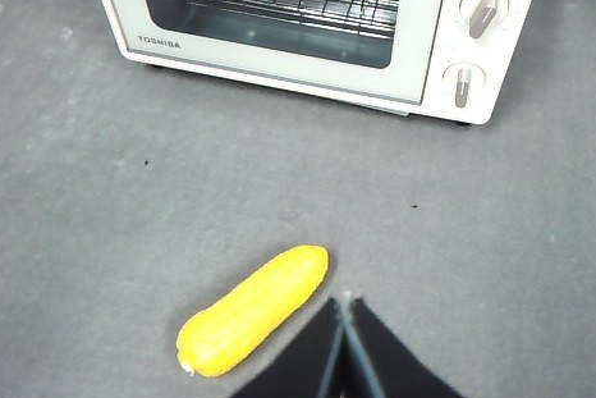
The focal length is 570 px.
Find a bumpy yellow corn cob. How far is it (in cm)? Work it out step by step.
Pixel: (220, 334)
Endpoints: (181, 365), (328, 255)
Apparent size = sqrt((328 - 181)**2 + (365 - 255)**2) = 184 px
Real size ~ 13.4 cm
Distance from the camera = focal length * real size / apparent size = 570 * 13.4 / 184 = 41.5 cm
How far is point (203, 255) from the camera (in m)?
0.477
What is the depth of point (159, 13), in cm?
51.8
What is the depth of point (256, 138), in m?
0.551
